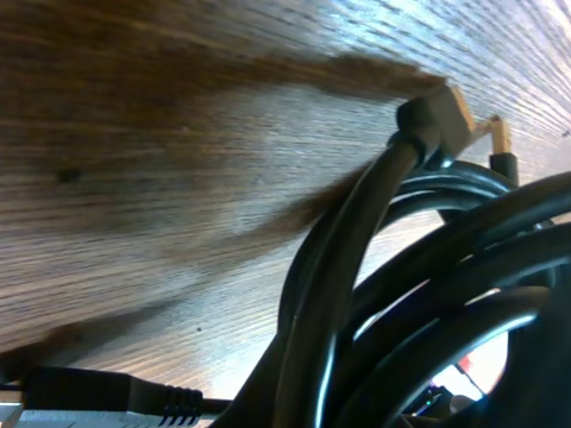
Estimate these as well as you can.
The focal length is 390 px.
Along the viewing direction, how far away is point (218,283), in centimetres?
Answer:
11.0cm
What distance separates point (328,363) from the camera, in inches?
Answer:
2.5in
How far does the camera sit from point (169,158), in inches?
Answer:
2.5in
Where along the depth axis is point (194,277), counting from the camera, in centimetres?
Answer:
10.0cm
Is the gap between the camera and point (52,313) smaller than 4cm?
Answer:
no
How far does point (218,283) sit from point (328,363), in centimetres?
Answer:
5.3cm
